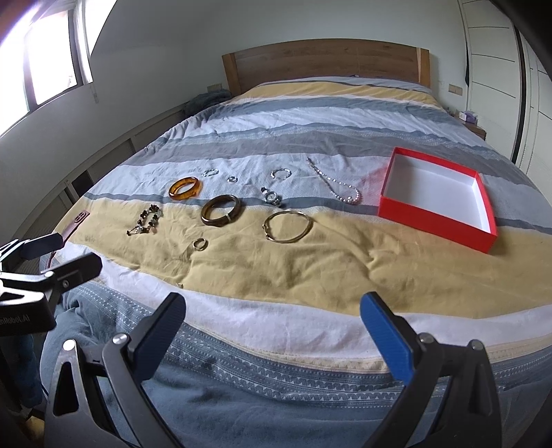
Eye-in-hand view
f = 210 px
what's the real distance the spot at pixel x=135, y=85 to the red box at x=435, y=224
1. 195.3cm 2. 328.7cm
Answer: 1
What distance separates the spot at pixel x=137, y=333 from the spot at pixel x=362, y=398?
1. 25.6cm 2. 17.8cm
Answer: 2
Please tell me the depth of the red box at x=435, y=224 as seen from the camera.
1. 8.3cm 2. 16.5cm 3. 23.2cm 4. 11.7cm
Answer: 3
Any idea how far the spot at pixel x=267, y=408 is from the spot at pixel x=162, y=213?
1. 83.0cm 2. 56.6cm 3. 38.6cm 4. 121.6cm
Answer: 3
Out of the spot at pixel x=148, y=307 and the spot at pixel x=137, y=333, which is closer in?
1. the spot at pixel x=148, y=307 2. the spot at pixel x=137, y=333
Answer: 2
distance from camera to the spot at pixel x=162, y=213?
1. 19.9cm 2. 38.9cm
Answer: 2
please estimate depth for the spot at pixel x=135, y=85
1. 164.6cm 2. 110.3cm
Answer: 2
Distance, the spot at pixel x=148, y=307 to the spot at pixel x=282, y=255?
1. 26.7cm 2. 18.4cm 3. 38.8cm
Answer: 2
